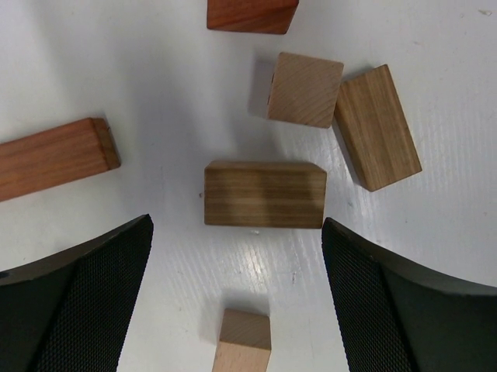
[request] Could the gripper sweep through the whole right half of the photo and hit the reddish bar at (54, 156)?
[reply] no
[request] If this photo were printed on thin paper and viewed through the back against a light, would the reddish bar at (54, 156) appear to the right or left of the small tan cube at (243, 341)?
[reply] right
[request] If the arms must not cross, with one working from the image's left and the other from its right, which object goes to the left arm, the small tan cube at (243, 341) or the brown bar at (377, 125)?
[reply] the small tan cube
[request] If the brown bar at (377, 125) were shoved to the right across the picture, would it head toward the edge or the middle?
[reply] the edge
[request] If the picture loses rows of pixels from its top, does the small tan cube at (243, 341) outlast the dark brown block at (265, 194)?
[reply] yes
